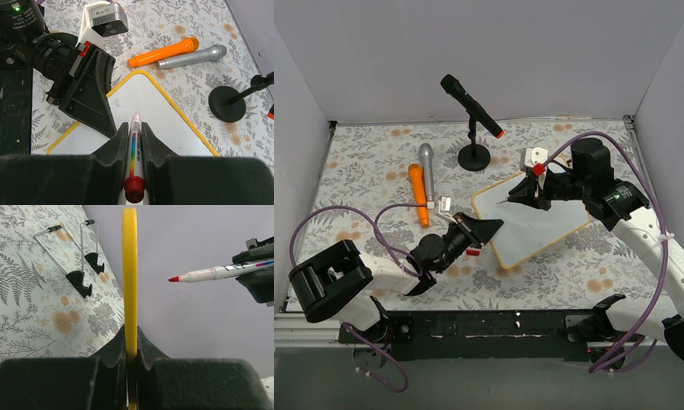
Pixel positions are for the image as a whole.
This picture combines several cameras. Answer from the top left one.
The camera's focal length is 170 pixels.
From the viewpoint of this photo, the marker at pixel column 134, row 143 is 0.112 meters away.
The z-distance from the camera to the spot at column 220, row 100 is 0.488 meters.
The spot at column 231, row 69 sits 0.561 meters from the camera.
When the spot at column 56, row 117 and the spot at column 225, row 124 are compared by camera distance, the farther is the spot at column 225, row 124.
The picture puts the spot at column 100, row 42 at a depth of 0.249 meters.
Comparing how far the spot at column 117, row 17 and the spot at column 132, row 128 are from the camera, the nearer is the spot at column 132, row 128.
